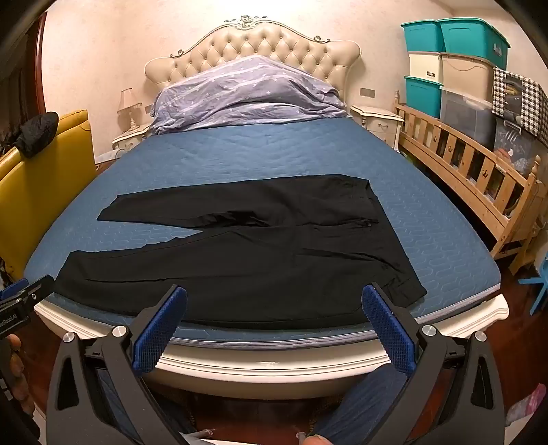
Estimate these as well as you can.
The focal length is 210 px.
For this image, is the spot at pixel (315, 335) less than 70 centimetres away from the camera?
A: Yes
B: No
A

At what distance from the camera does the spot at pixel (413, 269) appear?
A: 37.2 centimetres
B: 77.5 centimetres
C: 111.9 centimetres
D: 53.7 centimetres
A

Can you tell how far the spot at pixel (273, 358) is from the camera?
A: 16.6 centimetres
B: 28.8 centimetres
C: 50.1 centimetres
D: 9.6 centimetres
B

camera to the spot at pixel (391, 215) longer than camera to the spot at pixel (423, 172)?
A: No
B: Yes
A

The spot at pixel (244, 78) or the spot at pixel (113, 282), which one's closer?
A: the spot at pixel (244, 78)
B: the spot at pixel (113, 282)
B

How far would I have to move to get from the spot at pixel (391, 215) to the spot at pixel (244, 78) in a straight line?
A: 134.3 centimetres
B: 199.7 centimetres
A

